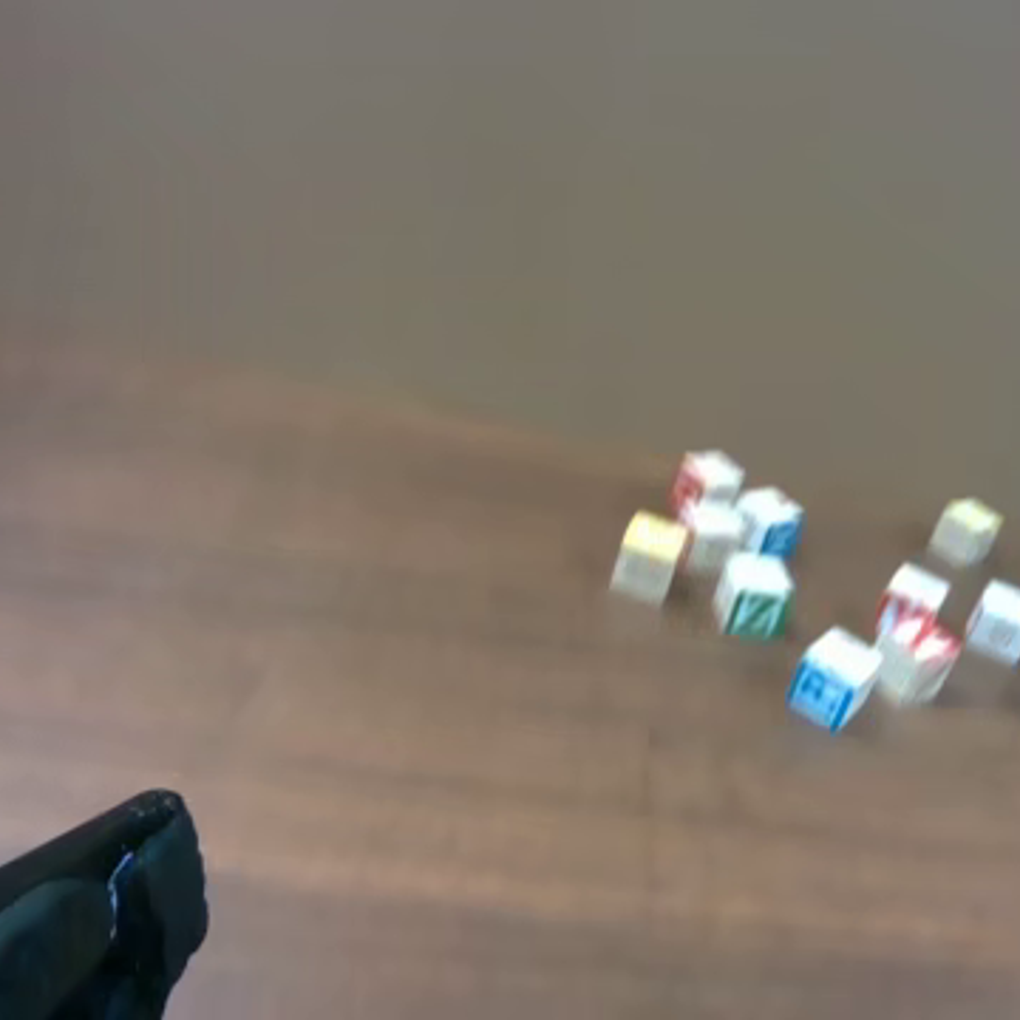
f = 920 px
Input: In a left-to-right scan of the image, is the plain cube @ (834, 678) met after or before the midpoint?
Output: After.
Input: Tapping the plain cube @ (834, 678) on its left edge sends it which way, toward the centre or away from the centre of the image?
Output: Away from the centre.
